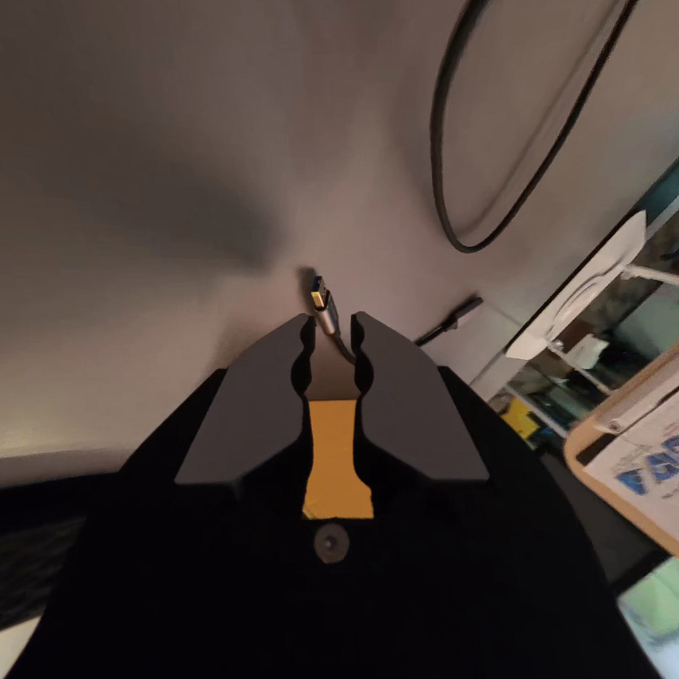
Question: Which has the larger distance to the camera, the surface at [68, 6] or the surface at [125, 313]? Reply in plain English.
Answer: The more distant is the surface at [125, 313].

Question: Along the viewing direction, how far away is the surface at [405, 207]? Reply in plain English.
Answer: Approximately 0.162 m.

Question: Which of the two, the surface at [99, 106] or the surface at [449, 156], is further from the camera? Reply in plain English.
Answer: The surface at [449, 156] is deeper.

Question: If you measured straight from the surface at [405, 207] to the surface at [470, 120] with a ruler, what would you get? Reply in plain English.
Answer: Best guess: 0.050 m.

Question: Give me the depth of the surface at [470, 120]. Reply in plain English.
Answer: The depth is 0.149 m.

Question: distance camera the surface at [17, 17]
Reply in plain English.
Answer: Roughly 0.066 m.

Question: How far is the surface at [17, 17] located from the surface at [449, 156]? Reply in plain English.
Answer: Roughly 0.160 m in a straight line.

